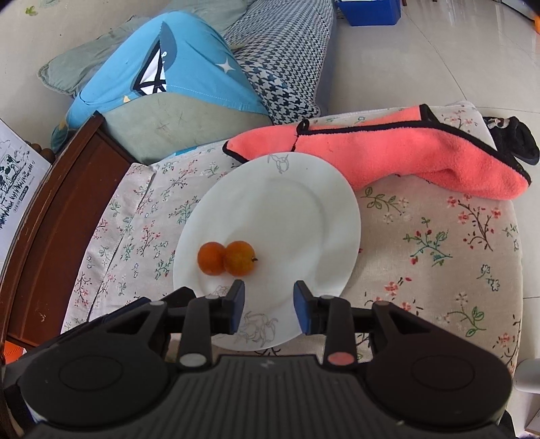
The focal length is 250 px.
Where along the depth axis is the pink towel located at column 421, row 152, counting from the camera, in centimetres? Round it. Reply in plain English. I'd estimate 17 cm.
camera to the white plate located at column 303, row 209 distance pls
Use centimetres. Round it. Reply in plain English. 23 cm from the camera.
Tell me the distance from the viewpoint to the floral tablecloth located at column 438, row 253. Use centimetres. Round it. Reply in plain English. 16 cm from the camera.
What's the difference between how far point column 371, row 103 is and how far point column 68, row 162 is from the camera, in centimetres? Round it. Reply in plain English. I'd say 39 cm.
